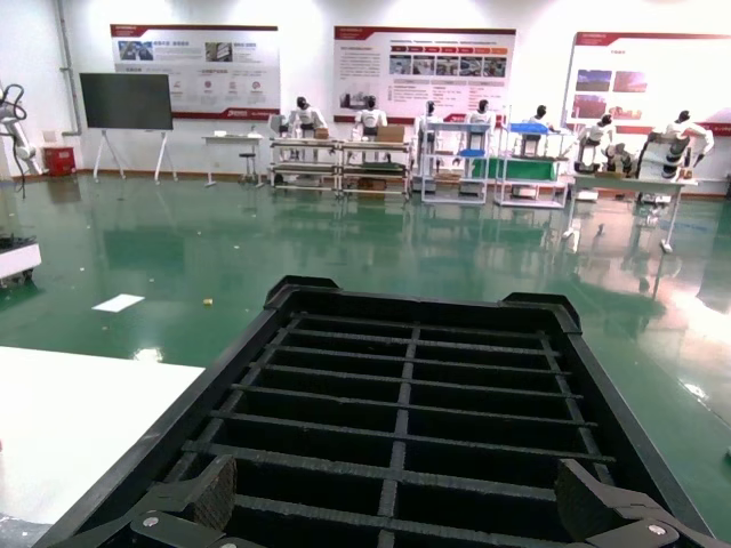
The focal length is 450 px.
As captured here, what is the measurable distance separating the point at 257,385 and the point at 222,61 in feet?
23.189

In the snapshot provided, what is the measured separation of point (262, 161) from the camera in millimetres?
6629

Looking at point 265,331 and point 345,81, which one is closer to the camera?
point 265,331

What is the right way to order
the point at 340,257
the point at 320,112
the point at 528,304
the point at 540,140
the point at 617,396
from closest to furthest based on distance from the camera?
the point at 617,396
the point at 528,304
the point at 340,257
the point at 540,140
the point at 320,112

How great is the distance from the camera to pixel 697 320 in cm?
279.1

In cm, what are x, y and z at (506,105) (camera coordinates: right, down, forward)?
(191.7, -237.2, 616.1)

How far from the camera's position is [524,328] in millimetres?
509

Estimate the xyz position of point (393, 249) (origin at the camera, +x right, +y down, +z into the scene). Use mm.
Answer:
(219, -237, 3855)

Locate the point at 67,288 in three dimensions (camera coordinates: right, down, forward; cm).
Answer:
(-194.6, 7.3, 287.6)

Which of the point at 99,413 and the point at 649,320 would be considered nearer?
the point at 99,413

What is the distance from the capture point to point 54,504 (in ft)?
1.354

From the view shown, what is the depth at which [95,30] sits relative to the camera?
6.203 metres

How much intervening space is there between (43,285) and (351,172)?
4053 millimetres

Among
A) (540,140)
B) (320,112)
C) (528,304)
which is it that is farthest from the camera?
(320,112)

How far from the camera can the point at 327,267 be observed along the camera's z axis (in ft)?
10.927

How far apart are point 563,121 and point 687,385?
485.1 cm

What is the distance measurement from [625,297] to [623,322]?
477 millimetres

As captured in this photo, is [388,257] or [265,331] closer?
[265,331]

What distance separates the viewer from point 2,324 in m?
2.389

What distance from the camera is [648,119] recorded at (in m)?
5.833

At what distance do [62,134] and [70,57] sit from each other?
3.523 feet

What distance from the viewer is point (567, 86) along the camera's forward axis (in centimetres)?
592.5

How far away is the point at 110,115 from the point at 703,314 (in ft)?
23.413
